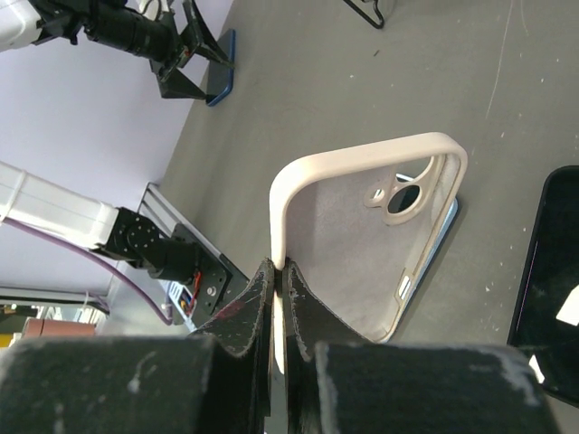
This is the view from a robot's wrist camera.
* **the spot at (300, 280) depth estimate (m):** 0.118
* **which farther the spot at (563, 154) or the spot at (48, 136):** spot at (48, 136)
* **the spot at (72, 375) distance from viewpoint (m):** 0.032
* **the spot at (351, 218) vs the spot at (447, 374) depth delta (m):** 0.112
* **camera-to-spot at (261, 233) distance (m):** 0.475
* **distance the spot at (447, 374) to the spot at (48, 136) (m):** 0.779
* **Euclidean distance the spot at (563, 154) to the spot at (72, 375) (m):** 0.314
